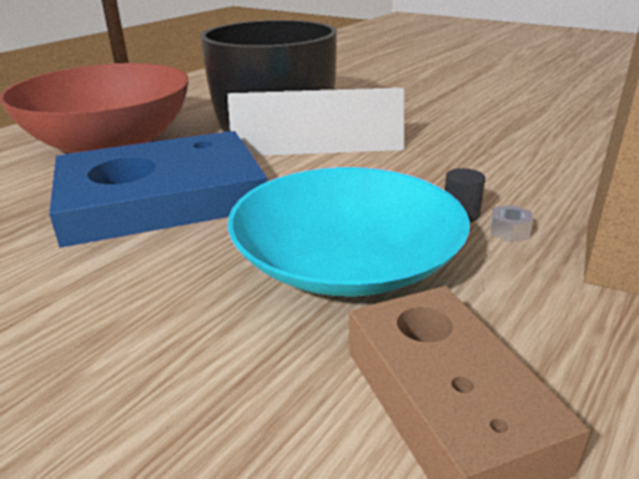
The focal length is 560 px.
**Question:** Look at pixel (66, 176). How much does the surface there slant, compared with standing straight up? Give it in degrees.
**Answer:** 90 degrees

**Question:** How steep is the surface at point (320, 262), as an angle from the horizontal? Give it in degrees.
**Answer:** 0 degrees

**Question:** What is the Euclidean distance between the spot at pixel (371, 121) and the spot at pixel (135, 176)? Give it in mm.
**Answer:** 213 mm

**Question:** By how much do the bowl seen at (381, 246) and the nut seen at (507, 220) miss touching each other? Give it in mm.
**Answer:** 34 mm

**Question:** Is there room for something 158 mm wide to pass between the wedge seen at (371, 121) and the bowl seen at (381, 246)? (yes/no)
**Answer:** No

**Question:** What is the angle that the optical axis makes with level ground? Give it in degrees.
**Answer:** 31 degrees

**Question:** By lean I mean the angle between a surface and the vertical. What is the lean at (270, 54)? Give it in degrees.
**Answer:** 0 degrees

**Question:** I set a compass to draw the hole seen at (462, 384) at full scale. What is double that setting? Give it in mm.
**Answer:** 9 mm

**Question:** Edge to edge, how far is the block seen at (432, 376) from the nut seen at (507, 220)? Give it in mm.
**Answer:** 106 mm

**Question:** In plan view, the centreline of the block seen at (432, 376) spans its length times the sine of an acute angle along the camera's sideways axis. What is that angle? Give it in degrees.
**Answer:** 20 degrees

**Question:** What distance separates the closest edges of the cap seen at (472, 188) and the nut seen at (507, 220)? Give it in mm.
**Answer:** 10 mm

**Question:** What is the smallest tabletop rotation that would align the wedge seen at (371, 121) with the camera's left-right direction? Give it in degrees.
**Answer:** 3 degrees

